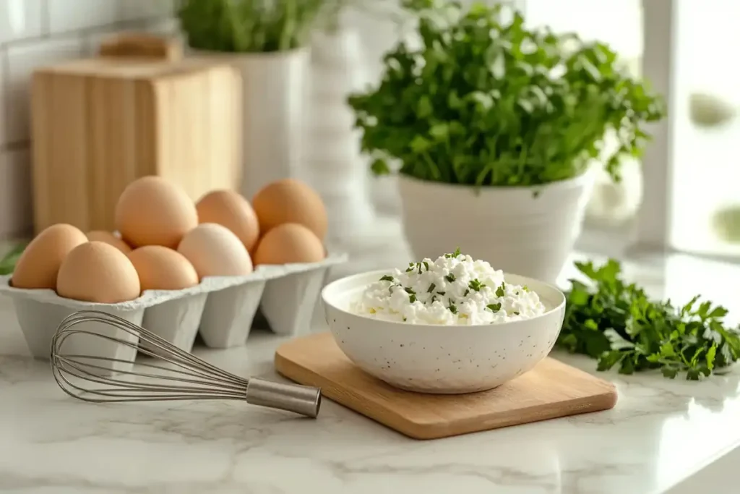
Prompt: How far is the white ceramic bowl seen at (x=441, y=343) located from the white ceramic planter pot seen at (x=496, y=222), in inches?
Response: Around 9.2 inches

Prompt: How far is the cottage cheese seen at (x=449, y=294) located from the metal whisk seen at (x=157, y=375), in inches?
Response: Around 7.5 inches

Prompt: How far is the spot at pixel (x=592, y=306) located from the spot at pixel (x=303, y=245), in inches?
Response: Around 7.7 inches

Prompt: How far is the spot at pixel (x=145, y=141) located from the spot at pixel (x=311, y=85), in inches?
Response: Around 8.5 inches

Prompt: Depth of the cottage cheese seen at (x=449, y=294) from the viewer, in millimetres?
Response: Around 1009 millimetres

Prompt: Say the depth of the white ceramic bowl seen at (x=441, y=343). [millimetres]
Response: Around 983 millimetres

